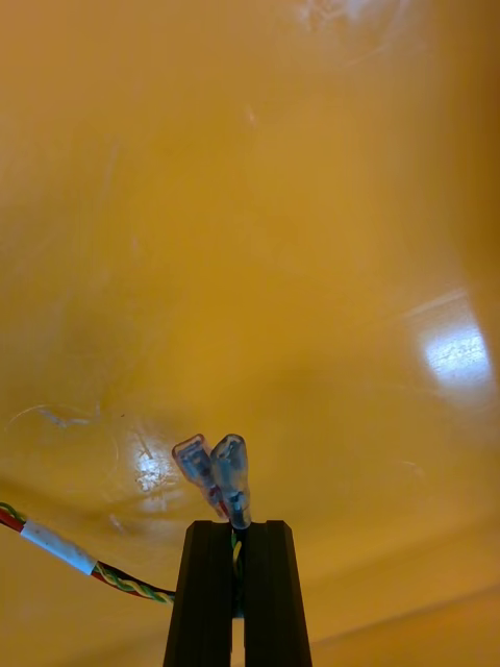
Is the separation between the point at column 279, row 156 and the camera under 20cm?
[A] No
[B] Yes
B
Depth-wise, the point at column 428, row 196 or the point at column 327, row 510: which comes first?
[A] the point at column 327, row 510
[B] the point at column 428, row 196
B
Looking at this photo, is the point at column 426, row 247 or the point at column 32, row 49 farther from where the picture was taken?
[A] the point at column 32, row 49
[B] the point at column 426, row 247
B
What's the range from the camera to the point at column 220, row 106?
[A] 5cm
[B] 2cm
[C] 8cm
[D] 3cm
C
